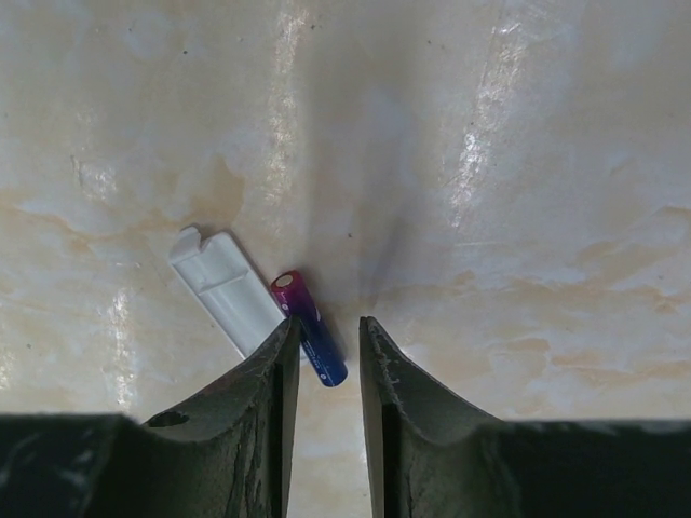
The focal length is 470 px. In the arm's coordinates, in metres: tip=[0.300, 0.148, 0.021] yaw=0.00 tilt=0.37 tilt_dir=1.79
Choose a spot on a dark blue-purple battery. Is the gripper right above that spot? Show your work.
Dark blue-purple battery: at (288, 286)
Going straight down, the gripper lands at: (331, 312)
Gap right in the picture ≈ -0.013 m
Gap up in the picture ≈ 0.012 m
Picture right, in the arm's axes = (cos(yaw), sin(yaw)) = (cos(0.00), sin(0.00)) = (1.000, 0.000)
Picture up, in the arm's axes = (-sin(yaw), cos(yaw)) = (0.000, 1.000)
Move = gap right × picture right + gap up × picture up = -0.013 × (1.000, 0.000) + 0.012 × (0.000, 1.000) = (-0.013, 0.012) m
Goal = tip + move = (0.300, 0.148) + (-0.013, 0.012) = (0.287, 0.160) m
Length of the move = √((-0.013)² + 0.012²) = 0.018 m
Lined up (within 0.02 m)? 0.018 < 0.02, so yes
